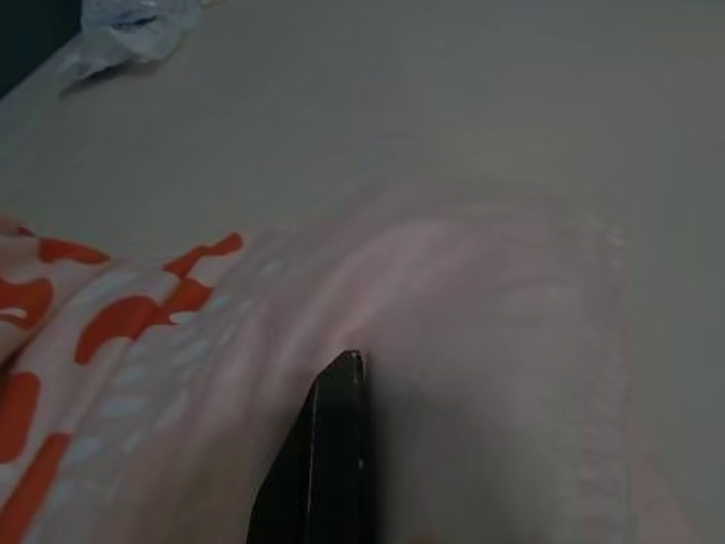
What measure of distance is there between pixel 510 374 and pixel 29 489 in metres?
0.155

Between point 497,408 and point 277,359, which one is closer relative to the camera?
point 497,408

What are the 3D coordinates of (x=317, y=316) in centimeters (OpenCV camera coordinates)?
(-1.0, 0.9, 12.8)

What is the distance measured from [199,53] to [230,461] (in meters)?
0.788

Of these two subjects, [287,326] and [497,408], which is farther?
[287,326]

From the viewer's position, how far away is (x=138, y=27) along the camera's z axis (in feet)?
2.739

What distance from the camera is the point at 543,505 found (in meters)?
0.071

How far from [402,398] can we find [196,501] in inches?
1.86

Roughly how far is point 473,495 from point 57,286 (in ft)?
0.881

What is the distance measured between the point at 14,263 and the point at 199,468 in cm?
22.1

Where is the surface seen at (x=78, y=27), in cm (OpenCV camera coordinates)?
(-42.6, -36.6, 90.9)

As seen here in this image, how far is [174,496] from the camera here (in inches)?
4.67

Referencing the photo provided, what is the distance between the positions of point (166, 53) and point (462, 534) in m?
0.851

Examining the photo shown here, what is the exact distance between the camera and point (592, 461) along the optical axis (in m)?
0.076

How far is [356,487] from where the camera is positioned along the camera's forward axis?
0.250 ft

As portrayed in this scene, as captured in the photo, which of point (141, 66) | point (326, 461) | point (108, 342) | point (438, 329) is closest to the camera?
point (326, 461)

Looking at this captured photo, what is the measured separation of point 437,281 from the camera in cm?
12.7

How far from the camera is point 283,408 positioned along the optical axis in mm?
113

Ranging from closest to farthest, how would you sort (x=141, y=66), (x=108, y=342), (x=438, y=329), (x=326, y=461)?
1. (x=326, y=461)
2. (x=438, y=329)
3. (x=108, y=342)
4. (x=141, y=66)

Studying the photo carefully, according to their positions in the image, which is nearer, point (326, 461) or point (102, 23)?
point (326, 461)

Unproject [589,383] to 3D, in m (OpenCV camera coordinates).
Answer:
(0.033, 0.016, 0.090)

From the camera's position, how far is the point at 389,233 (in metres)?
0.144

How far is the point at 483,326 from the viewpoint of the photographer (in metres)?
0.108
